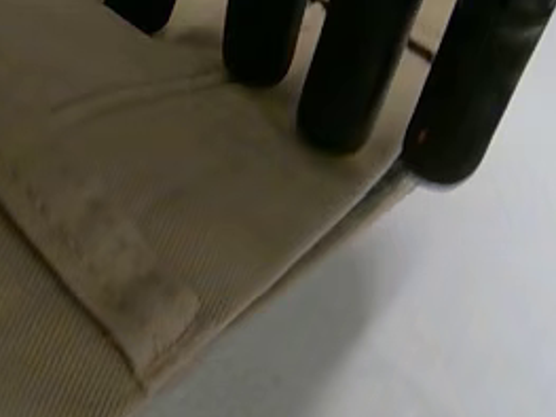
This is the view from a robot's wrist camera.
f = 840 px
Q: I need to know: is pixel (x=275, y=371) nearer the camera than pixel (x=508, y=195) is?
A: Yep
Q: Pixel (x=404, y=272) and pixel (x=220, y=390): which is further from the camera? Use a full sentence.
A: Of pixel (x=404, y=272) and pixel (x=220, y=390), the one farther from the camera is pixel (x=404, y=272).
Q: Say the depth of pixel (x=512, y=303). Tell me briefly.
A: The camera depth at pixel (x=512, y=303) is 8.2 in.
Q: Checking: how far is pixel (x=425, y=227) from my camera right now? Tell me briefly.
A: In camera coordinates, pixel (x=425, y=227) has a depth of 8.5 in.
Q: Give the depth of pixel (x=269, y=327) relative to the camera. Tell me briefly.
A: Looking through the camera, pixel (x=269, y=327) is about 6.3 in away.
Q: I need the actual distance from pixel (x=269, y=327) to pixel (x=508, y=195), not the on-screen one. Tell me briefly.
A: From pixel (x=269, y=327) to pixel (x=508, y=195) it is 4.5 in.
